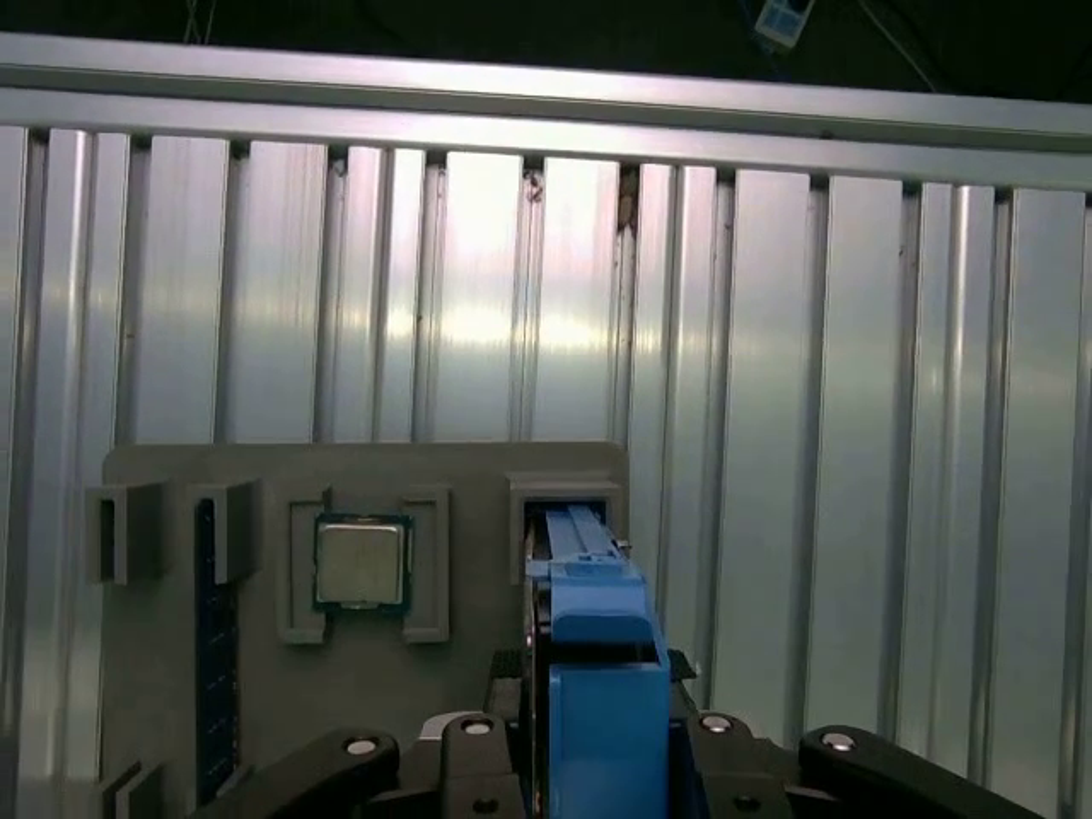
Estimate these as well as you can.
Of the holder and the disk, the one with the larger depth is the holder.
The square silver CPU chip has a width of 3.5 cm.
